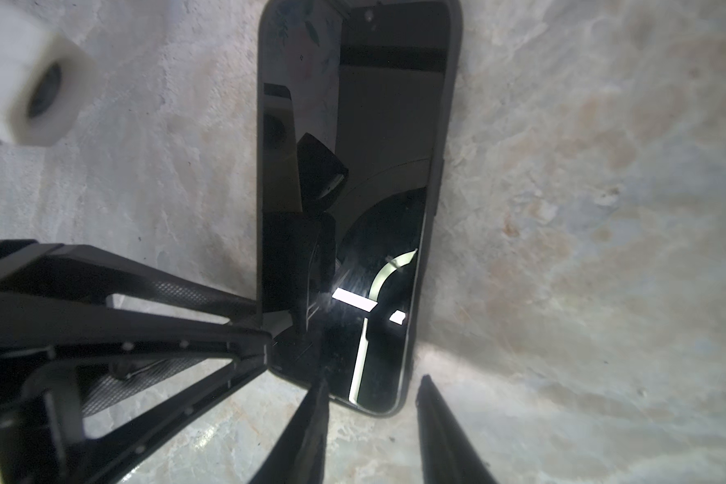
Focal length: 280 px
Figure out the distance from the fingertips to the matte black case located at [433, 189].
A) 4.8 cm
B) 10.7 cm
C) 7.2 cm
C) 7.2 cm

lateral/vertical alignment correction for the black phone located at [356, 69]
A) 0.4 cm left and 9.4 cm down
B) 0.4 cm left and 9.4 cm up
B) 0.4 cm left and 9.4 cm up

How far must the jaws travel forward to reach the level of the black phone?
A) 3.6 cm
B) 2.3 cm
C) 1.4 cm
D) 5.6 cm
D) 5.6 cm

